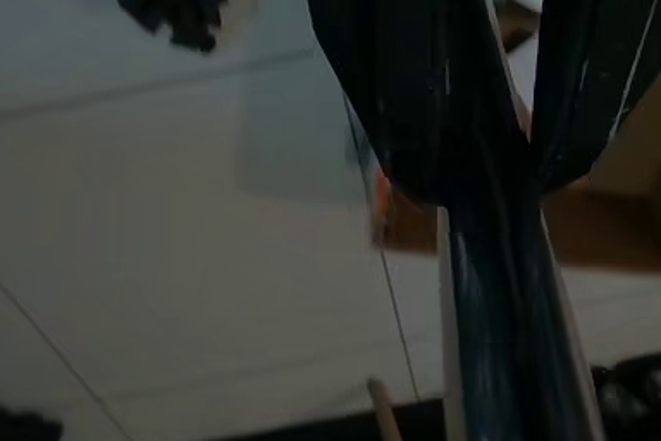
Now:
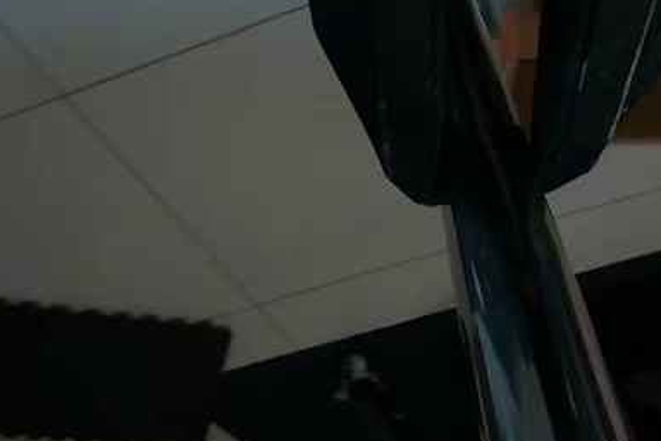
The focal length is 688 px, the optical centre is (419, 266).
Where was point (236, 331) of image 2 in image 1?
[68, 428]
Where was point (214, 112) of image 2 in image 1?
[63, 180]
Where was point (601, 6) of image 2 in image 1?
on the gripper
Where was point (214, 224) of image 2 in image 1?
[52, 304]
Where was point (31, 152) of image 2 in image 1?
out of view
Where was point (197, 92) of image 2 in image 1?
[45, 155]
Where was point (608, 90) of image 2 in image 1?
on the gripper
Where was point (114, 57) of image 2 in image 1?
out of view
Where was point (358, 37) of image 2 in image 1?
on the gripper
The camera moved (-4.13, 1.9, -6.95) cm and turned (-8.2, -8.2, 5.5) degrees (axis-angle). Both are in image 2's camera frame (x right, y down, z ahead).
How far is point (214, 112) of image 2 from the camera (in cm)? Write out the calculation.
Same point in image 1: (63, 180)
Lens distortion: small
Without the rotation = (63, 180) rotated by (8.2, 8.2, -5.5) degrees = (162, 115)
Parallax in x = 162 - 214 = -52 px
Pixels from centre = 162 - 419 = -257 px
Depth = (focal length * move right - pixels from centre * move ahead) / parallax = (688 * (-4.13) - (-257) * (-6.95)) / (-52) = (-2841.44 - 1786.15) / (-52) = -4627.59 / (-52) = 89.0 cm
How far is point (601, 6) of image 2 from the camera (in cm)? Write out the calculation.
Same point in image 1: it moves with the camera, so can't triangulate
Depth by eye ~ 6.8 cm
